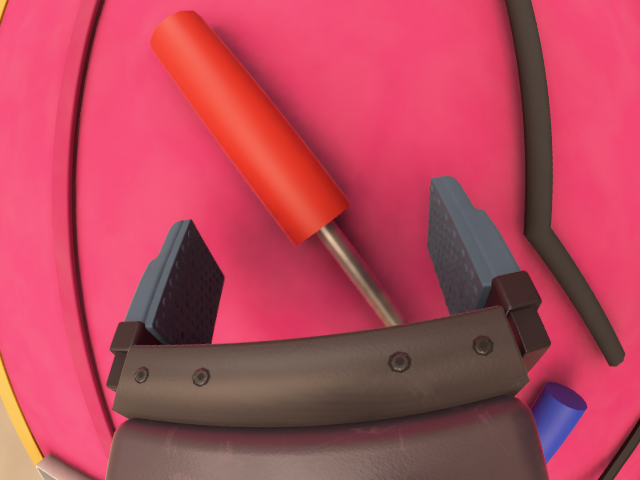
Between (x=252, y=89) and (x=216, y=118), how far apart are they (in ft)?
0.067

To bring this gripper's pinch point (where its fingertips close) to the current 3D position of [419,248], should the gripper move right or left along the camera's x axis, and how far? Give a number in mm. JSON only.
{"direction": "right", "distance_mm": 53}

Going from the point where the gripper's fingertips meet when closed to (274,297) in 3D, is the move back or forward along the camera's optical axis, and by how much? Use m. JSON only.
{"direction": "forward", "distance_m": 0.037}

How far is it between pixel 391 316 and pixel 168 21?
180mm

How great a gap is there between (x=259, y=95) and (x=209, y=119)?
0.025 meters

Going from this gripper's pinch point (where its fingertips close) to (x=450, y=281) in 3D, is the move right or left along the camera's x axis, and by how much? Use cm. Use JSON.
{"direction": "right", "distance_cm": 4.7}

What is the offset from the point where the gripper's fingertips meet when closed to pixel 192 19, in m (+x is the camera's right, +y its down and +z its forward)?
(-0.061, -0.106, -0.008)

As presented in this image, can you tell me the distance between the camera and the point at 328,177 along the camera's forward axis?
13.5 cm

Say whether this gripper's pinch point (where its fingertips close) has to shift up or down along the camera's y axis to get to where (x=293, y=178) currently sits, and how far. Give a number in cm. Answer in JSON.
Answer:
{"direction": "up", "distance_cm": 2.2}

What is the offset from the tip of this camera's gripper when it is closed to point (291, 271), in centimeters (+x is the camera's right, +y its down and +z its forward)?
(-1.3, 1.9, 3.4)

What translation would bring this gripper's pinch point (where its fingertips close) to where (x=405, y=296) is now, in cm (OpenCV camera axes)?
(4.7, 3.3, 3.1)

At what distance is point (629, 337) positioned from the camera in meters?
0.153

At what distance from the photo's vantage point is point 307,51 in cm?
14.6

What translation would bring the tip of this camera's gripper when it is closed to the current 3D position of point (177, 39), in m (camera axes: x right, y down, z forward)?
(-0.065, -0.092, -0.011)

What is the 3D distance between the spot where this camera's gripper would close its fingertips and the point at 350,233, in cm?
3.3

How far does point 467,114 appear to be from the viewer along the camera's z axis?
14.4cm

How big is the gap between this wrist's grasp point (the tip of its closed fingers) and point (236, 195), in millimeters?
55

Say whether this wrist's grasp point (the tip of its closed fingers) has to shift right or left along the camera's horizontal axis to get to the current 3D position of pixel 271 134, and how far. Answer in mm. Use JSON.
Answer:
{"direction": "left", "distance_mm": 18}

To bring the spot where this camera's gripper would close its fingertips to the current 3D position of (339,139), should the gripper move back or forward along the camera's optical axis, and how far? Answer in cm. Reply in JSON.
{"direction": "forward", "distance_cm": 2.1}

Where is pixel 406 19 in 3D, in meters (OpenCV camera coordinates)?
(0.046, -0.118, 0.139)
